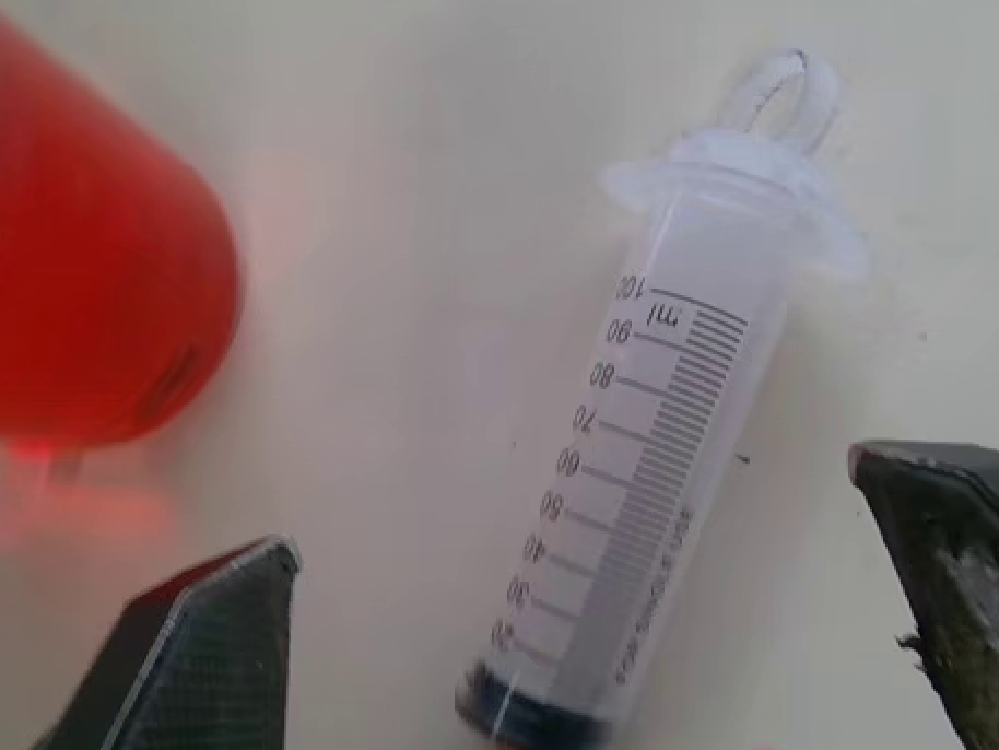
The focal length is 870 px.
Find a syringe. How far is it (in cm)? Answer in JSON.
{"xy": [737, 204], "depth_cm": 15.8}
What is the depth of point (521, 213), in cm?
19.9
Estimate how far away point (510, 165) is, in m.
0.200
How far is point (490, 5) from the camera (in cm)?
20.4
